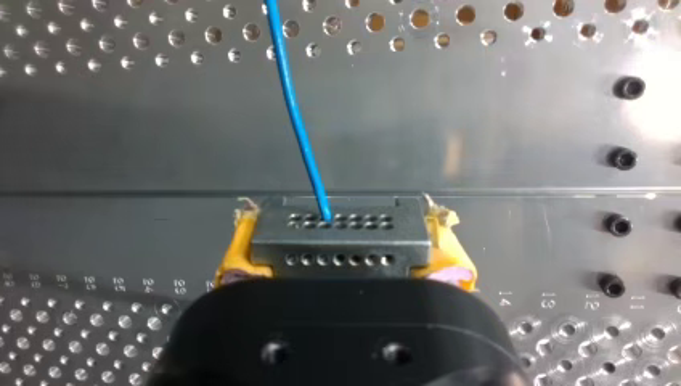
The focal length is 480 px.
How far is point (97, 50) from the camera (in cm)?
25.3
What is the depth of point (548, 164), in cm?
22.0
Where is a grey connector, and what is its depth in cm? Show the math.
Position in the image: (338, 230)
Opposite edges: (254, 235), (428, 235)
Size in pixels = 428 - 254 = 174 px
Real size ≈ 4.4 cm
Depth = focal length * real size / size in pixels = 480 * 4.4 / 174 = 12.1 cm
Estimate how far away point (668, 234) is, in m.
0.217
